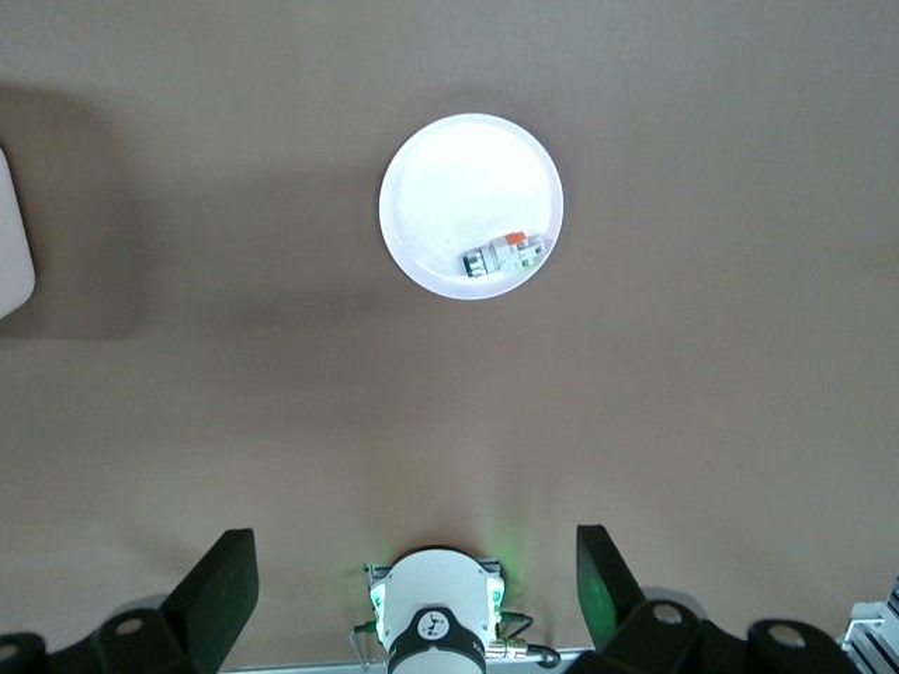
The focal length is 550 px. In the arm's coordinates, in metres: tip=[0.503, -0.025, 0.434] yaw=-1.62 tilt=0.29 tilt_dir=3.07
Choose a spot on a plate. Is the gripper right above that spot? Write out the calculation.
Plate: at (472, 181)
Going straight down, the gripper lands at: (439, 230)
Error right in the image ≈ 0.034 m
Error up in the image ≈ 0.049 m
Image right, in the arm's axes = (cos(yaw), sin(yaw)) = (cos(-1.62), sin(-1.62)) = (-0.049, -0.999)
Image up, in the arm's axes = (-sin(yaw), cos(yaw)) = (0.999, -0.049)
Move = error right × image right + error up × image up = 0.034 × (-0.049, -0.999) + 0.049 × (0.999, -0.049) = (0.047, -0.036) m
New position = tip + move = (0.503, -0.025) + (0.047, -0.036) = (0.550, -0.061) m
Distance to move = √(0.047² + (-0.036)²) = 0.059 m
Lined up (within 0.02 m)? 0.059 ≥ 0.02, so no
